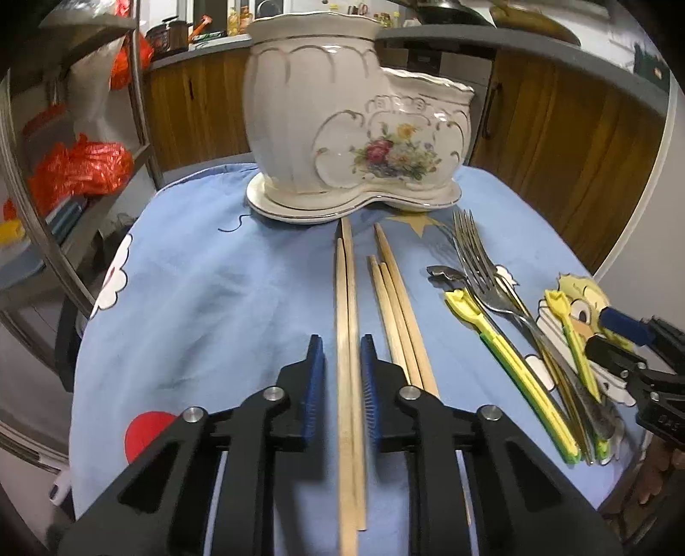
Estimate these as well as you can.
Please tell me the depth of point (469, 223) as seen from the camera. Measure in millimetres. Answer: 211 mm
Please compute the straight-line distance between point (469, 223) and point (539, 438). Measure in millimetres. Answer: 182 mm
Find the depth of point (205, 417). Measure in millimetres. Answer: 63 mm
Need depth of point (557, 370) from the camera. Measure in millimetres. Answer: 114 mm
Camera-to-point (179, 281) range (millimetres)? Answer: 143 mm
